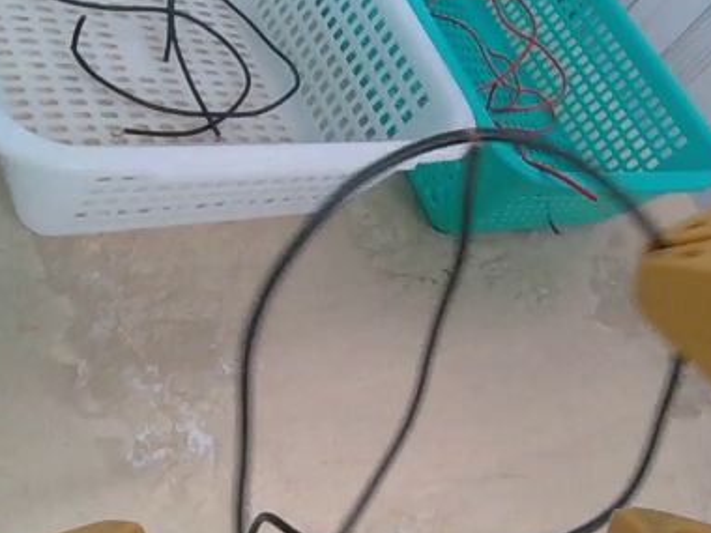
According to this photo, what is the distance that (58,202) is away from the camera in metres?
0.32

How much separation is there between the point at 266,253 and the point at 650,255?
0.28 m

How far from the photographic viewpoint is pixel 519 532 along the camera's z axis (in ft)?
1.32

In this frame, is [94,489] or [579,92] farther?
[579,92]

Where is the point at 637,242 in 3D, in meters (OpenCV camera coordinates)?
(0.247, -0.021, 0.634)

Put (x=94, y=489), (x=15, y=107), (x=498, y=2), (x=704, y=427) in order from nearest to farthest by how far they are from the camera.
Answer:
(x=94, y=489)
(x=15, y=107)
(x=704, y=427)
(x=498, y=2)

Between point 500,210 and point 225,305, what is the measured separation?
192 millimetres

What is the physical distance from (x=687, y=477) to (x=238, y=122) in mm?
387

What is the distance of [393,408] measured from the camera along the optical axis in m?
0.41

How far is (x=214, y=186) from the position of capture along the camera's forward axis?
0.34 m

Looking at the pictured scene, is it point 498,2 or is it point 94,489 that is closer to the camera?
point 94,489

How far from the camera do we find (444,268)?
497 mm

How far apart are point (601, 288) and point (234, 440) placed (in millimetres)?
338

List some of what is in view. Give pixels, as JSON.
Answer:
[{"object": "black cable", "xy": [244, 399]}]

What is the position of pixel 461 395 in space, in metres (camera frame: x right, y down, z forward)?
(0.064, 0.078, 0.440)

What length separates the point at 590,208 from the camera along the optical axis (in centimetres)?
54.4

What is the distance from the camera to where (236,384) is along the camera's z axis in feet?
1.22

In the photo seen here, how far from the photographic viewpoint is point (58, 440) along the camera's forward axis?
1.039 feet
